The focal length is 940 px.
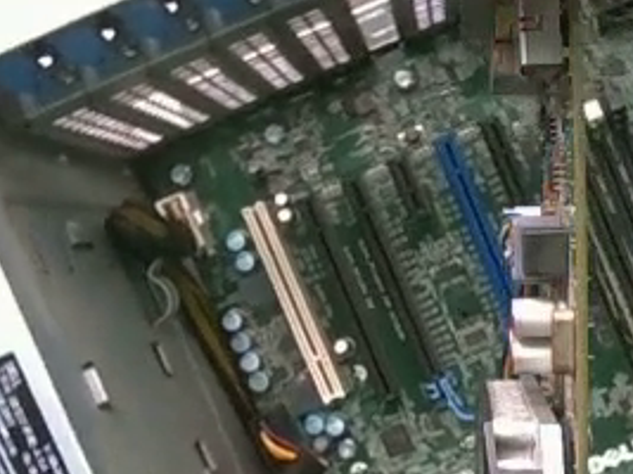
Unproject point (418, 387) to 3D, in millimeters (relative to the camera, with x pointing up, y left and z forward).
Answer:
(-63, -43, 387)

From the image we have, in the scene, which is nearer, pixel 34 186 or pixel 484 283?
pixel 34 186

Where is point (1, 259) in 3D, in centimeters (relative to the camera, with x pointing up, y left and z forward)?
(-0.6, 8.2, 26.5)

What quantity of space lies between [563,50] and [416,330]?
24.5 cm

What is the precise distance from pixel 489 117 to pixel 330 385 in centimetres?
12.7

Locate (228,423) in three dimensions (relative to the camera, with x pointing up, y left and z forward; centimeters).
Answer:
(-7.5, 3.4, 38.2)

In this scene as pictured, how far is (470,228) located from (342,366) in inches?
3.07

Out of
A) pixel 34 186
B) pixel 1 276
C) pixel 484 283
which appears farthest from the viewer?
pixel 484 283

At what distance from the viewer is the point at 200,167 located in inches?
15.86

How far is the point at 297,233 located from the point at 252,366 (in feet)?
0.189

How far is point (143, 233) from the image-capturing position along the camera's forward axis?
337mm

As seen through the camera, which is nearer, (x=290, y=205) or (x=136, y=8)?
(x=136, y=8)

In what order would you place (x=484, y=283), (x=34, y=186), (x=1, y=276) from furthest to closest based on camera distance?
(x=484, y=283)
(x=34, y=186)
(x=1, y=276)

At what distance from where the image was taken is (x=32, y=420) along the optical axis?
0.260 m

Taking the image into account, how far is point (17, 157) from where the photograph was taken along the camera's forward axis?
303 mm

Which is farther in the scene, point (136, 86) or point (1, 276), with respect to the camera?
point (136, 86)

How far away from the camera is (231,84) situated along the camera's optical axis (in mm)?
349

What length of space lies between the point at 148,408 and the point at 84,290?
1.71 inches

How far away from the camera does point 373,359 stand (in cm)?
38.1

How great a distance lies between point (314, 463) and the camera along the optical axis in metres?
0.338

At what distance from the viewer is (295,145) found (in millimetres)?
397

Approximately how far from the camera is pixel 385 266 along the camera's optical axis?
380 millimetres

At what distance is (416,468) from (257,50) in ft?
0.595
